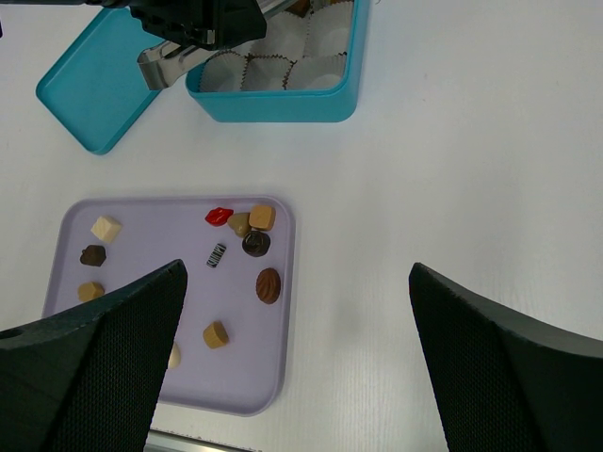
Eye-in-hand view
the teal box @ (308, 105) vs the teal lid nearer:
teal box
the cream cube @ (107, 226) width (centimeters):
2.8
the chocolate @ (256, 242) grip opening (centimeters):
2.8
